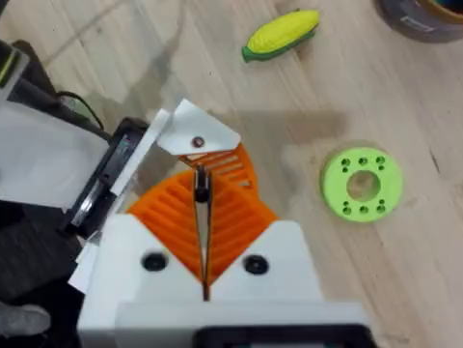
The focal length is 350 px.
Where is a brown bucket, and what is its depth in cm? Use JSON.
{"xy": [428, 17], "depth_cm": 33.0}
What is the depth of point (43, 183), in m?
0.226
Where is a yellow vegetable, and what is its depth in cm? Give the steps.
Location: (281, 35)
Endpoints: (273, 20), (288, 49)
Size in the image = √((288 − 273)² + (49 − 20)²) = 33 px
Physical size ≈ 3.6 cm
Depth = focal length × physical size ÷ size in the image = 350 × 3.6 ÷ 33 = 38.2 cm
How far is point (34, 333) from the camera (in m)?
1.465
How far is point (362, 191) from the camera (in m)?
0.426
